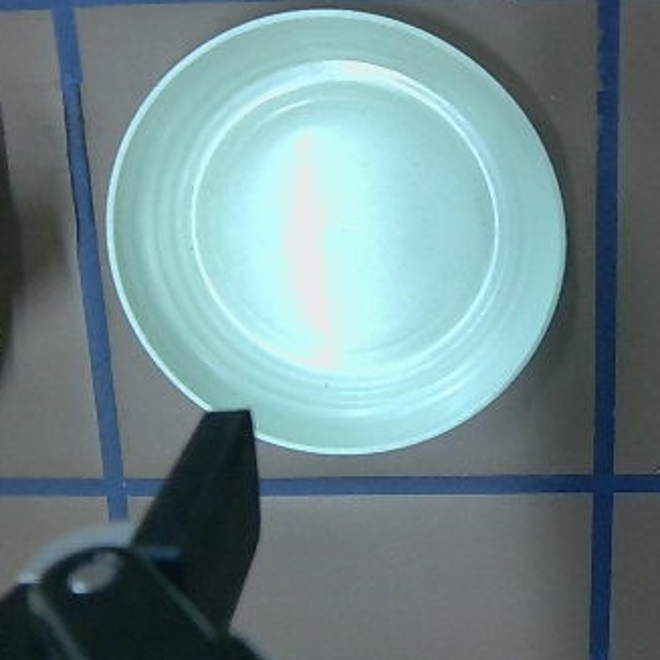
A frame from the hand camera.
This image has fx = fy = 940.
Operator: Left or right: which way must the jaws travel to line up with the round pale mint-green plate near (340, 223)? Use a full sentence.
Robot: To center on the round pale mint-green plate, the arm must translate left.
Operator: Would the round pale mint-green plate remain out ahead of the end effector after it moves 20cm forward?
Robot: yes
